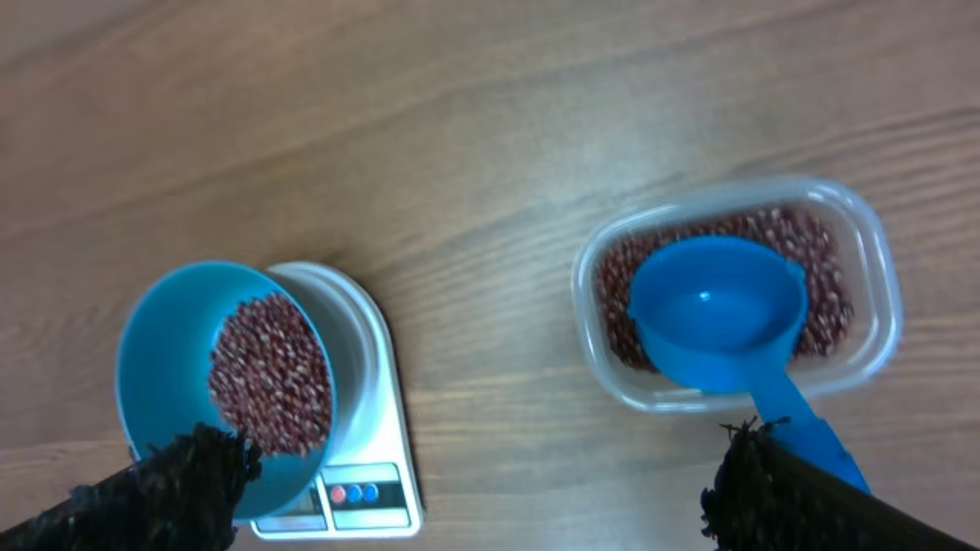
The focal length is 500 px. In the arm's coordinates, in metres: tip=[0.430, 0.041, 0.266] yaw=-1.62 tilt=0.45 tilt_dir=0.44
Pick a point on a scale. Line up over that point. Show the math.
Scale: at (359, 504)
Spot straight below the gripper: (571, 310)
Error right in the picture ≈ -0.161 m
Error up in the picture ≈ -0.156 m
Picture right, in the arm's axes = (cos(yaw), sin(yaw)) = (cos(-1.62), sin(-1.62)) = (-0.049, -0.999)
Picture up, in the arm's axes = (-sin(yaw), cos(yaw)) = (0.999, -0.049)
Move = error right × picture right + error up × picture up = -0.161 × (-0.049, -0.999) + (-0.156) × (0.999, -0.049) = (-0.148, 0.168) m
Target = tip + move = (0.430, 0.041) + (-0.148, 0.168) = (0.282, 0.209) m
Length of the move = √((-0.148)² + 0.168²) = 0.224 m
Already lined up (within 0.02 m)? 0.224 ≥ 0.02, so no
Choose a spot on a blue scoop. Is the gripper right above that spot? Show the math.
Blue scoop: at (720, 291)
Spot straight below the gripper: (571, 310)
Error right in the picture ≈ 0.090 m
Error up in the picture ≈ 0.018 m
Picture right, in the arm's axes = (cos(yaw), sin(yaw)) = (cos(-1.62), sin(-1.62)) = (-0.049, -0.999)
Picture up, in the arm's axes = (-sin(yaw), cos(yaw)) = (0.999, -0.049)
Move = error right × picture right + error up × picture up = 0.090 × (-0.049, -0.999) + 0.018 × (0.999, -0.049) = (0.014, -0.091) m
Target = tip + move = (0.430, 0.041) + (0.014, -0.091) = (0.444, -0.050) m
Length of the move = √(0.014² + (-0.091)²) = 0.092 m
Lined up (within 0.02 m)? 0.092 ≥ 0.02, so no
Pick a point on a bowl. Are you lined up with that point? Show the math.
Bowl: at (181, 311)
Spot straight below the gripper: (571, 310)
Error right in the picture ≈ -0.269 m
Error up in the picture ≈ -0.002 m
Picture right, in the arm's axes = (cos(yaw), sin(yaw)) = (cos(-1.62), sin(-1.62)) = (-0.049, -0.999)
Picture up, in the arm's axes = (-sin(yaw), cos(yaw)) = (0.999, -0.049)
Move = error right × picture right + error up × picture up = -0.269 × (-0.049, -0.999) + (-0.002) × (0.999, -0.049) = (0.011, 0.269) m
Target = tip + move = (0.430, 0.041) + (0.011, 0.269) = (0.441, 0.310) m
Length of the move = √(0.011² + 0.269²) = 0.269 m
Lined up (within 0.02 m)? 0.269 ≥ 0.02, so no
